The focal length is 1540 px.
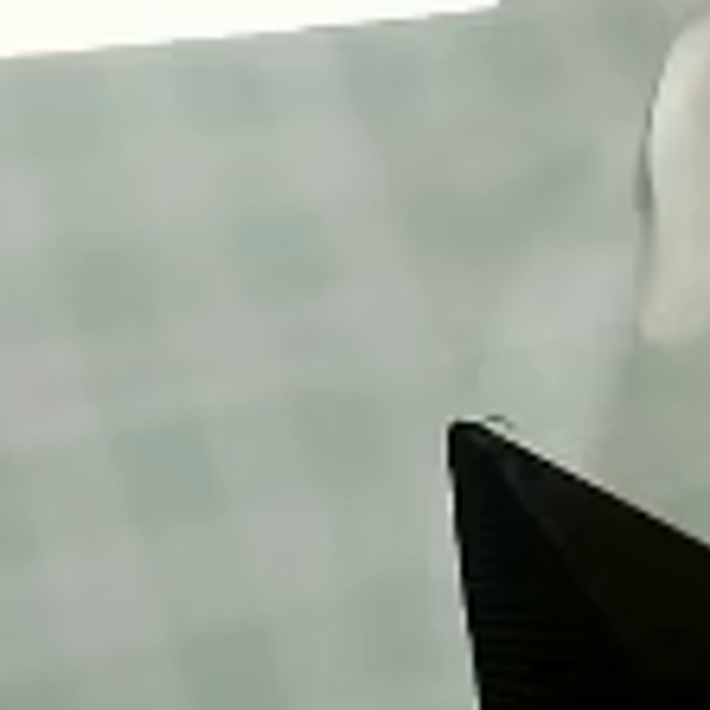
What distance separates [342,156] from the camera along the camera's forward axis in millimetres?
640

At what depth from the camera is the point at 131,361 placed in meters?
0.572

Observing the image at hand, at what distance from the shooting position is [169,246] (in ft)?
1.948

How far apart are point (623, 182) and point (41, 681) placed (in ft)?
1.128

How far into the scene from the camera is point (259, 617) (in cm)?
56.2

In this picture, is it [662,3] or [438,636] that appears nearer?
[438,636]

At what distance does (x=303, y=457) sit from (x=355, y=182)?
12.3cm

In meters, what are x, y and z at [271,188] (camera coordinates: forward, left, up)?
(0.621, 0.033, 0.067)

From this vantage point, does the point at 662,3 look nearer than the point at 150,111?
No

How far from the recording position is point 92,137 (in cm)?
59.3

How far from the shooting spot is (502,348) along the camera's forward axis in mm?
645

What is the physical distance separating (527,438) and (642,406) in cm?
6.3

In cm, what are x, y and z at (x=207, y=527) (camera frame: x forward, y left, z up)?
(56.5, 5.4, -6.3)

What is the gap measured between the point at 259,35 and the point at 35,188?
12.7 centimetres

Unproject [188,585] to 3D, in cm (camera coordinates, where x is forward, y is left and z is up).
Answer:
(55.5, 6.0, -8.2)

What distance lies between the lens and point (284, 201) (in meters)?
0.622

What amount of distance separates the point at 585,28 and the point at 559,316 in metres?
0.149

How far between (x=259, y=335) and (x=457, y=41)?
0.179m

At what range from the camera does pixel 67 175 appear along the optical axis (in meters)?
0.584

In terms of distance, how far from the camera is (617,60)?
72.2 centimetres
